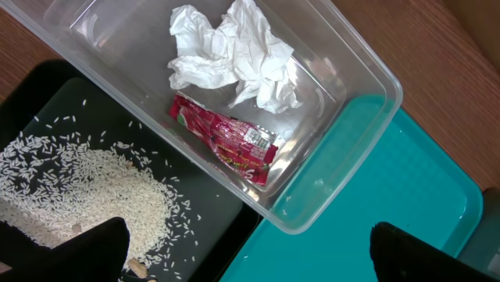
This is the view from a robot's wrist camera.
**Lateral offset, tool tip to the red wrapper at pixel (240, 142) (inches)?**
left by 0.5 inches

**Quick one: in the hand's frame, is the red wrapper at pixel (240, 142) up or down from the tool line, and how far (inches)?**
down by 2.4 inches

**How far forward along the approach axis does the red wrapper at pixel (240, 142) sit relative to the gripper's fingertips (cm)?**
approx. 20.3 centimeters

